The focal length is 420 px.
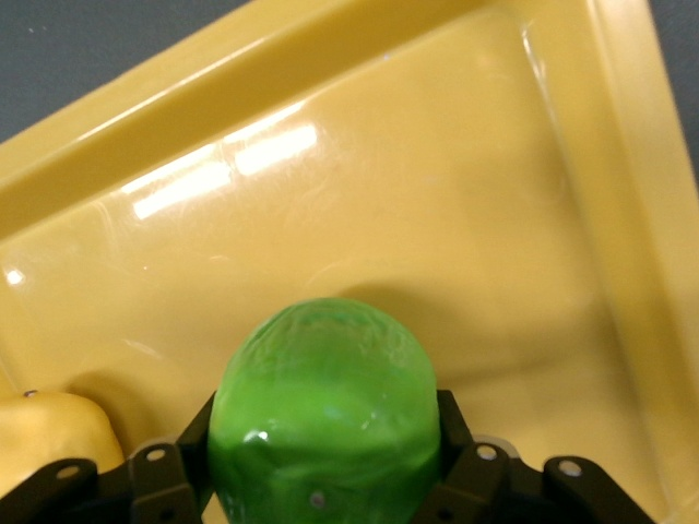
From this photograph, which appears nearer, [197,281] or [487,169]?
[487,169]

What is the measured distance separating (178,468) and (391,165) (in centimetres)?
12.3

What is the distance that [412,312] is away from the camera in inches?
6.90

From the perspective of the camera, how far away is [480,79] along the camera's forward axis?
0.153 metres

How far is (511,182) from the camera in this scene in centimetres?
15.8

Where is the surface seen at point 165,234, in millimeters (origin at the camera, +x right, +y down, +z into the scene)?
(-84, -13, 190)

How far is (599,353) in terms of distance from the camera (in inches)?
6.51

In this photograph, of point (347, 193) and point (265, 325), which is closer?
point (265, 325)

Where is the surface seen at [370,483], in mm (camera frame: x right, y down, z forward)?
(5, 56, 106)

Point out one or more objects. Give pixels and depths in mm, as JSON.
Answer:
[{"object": "apple", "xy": [324, 393], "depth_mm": 109}, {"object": "tray floor", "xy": [382, 198], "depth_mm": 168}, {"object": "potato", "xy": [49, 431], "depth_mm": 184}]

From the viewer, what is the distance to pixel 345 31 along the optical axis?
0.148 metres

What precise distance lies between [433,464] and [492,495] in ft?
0.082

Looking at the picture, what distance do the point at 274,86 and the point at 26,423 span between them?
18.1cm

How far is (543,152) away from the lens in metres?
0.154

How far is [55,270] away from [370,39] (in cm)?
18.3

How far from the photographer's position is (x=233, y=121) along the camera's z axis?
0.563ft

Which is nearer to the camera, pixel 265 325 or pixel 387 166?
pixel 265 325

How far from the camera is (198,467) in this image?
124 millimetres
